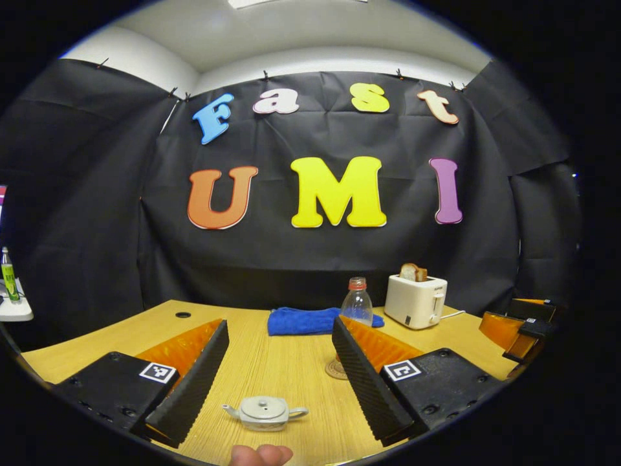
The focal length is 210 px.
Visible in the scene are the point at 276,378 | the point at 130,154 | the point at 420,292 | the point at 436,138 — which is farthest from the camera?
the point at 436,138

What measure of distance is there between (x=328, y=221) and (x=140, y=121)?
1086 millimetres

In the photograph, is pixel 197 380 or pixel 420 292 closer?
pixel 197 380

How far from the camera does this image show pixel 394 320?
1.845 ft

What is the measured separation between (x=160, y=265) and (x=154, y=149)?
0.677 m

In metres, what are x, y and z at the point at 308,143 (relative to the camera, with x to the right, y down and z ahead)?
(0.001, -0.417, 0.777)

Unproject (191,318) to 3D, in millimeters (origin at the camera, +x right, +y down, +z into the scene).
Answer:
(-366, 310, 521)

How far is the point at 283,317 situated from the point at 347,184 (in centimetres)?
56.1

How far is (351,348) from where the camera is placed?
99 mm

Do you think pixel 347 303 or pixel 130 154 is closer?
pixel 347 303

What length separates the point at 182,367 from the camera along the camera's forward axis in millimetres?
63

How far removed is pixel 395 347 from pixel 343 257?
61.3 cm

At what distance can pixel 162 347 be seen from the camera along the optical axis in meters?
0.073

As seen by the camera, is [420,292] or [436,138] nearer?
[420,292]

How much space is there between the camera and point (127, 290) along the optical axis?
0.585 metres

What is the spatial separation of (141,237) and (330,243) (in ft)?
2.666

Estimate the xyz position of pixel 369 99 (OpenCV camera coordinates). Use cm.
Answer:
(32.5, -74.8, 80.2)

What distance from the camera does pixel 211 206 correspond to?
74.8cm

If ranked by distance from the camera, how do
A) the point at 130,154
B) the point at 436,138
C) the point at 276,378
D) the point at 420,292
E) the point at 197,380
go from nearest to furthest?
the point at 197,380
the point at 276,378
the point at 420,292
the point at 130,154
the point at 436,138

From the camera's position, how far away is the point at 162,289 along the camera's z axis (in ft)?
2.319

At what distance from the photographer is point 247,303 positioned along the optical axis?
70.0 cm

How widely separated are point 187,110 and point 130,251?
3.088 ft

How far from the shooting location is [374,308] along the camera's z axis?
0.688m
